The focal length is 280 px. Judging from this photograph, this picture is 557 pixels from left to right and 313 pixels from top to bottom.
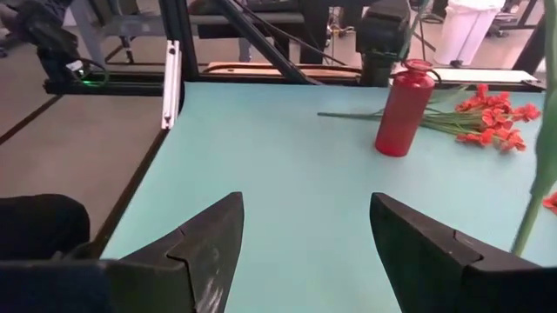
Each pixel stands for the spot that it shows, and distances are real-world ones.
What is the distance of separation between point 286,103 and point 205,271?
1.533 feet

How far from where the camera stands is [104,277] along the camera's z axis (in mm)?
34

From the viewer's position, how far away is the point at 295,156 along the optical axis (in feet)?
1.352

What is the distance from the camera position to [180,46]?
0.487 metres

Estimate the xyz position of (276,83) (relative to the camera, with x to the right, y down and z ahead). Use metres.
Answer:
(-0.012, -0.155, 0.583)

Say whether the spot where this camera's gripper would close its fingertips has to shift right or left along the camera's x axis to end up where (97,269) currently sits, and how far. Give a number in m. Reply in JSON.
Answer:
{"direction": "left", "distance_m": 0.034}

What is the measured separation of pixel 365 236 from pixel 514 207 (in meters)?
0.203

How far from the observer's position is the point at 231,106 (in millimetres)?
483

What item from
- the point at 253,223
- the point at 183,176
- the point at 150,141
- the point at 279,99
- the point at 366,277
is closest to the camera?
the point at 366,277

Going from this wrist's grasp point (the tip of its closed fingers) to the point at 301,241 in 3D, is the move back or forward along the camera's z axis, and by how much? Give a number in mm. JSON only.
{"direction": "forward", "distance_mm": 196}

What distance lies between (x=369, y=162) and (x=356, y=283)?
0.186 metres

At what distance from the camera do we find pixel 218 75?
0.589m

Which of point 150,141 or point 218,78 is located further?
point 218,78

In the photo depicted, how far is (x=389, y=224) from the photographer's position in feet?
0.290

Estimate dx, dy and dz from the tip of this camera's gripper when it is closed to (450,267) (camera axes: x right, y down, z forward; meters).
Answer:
(0.027, 0.006, -0.047)

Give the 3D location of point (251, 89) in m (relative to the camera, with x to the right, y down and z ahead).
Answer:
(-0.057, -0.126, 0.518)

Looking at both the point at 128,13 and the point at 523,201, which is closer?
the point at 523,201

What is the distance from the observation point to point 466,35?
278.0cm

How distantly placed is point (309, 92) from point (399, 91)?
18.7 cm

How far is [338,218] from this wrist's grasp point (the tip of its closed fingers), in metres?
0.233

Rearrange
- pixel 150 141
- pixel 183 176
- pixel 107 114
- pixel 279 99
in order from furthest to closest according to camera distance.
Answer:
pixel 107 114 > pixel 279 99 > pixel 150 141 > pixel 183 176

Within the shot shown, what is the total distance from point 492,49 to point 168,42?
3943mm

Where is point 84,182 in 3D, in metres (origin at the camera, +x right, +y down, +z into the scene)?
(-1.065, 0.131, 1.505)

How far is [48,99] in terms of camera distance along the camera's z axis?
2161 mm

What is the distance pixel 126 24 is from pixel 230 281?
325.8cm

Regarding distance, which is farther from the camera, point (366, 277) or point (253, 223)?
point (253, 223)

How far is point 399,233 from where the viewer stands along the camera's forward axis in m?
0.083
